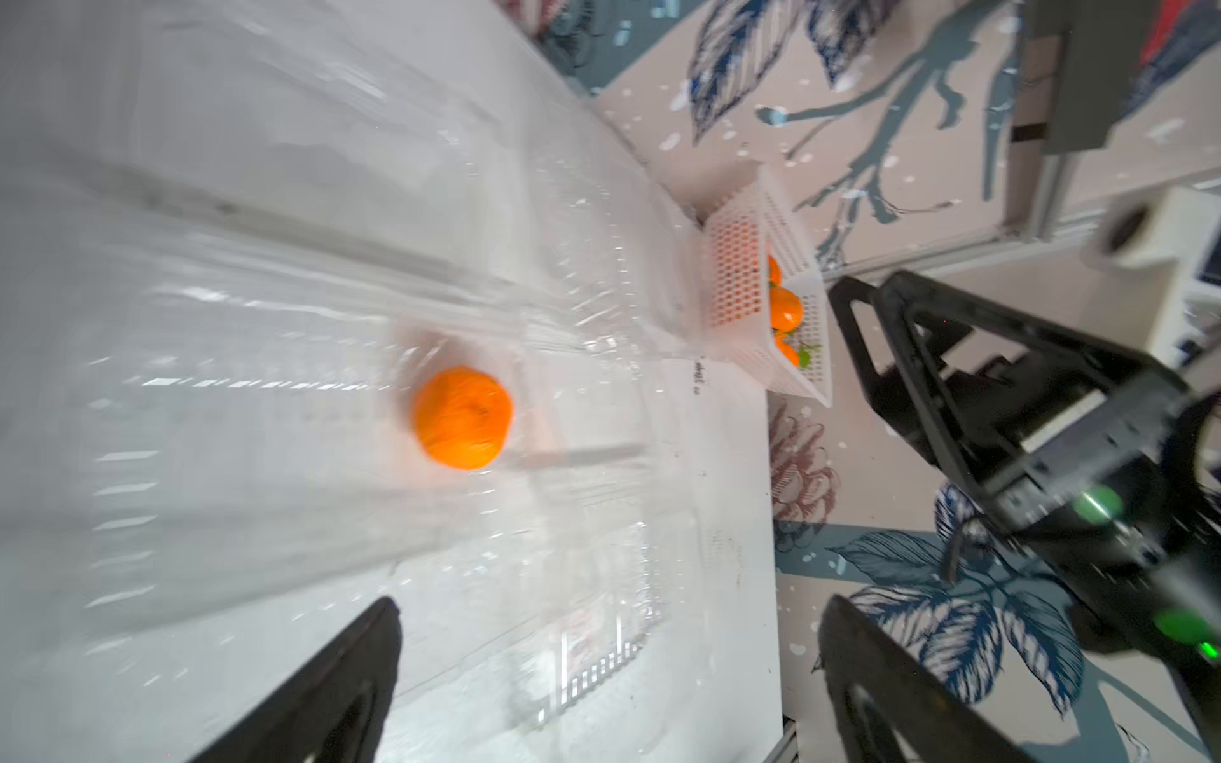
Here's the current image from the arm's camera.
The estimated width of the orange at x=464, y=406 is 5.7 cm.
The straight-line distance between the orange at x=464, y=406 and the white perforated basket at x=752, y=229 is 47.3 cm.
Measured from the camera, the farther of the orange at x=464, y=406 and the white perforated basket is the white perforated basket.
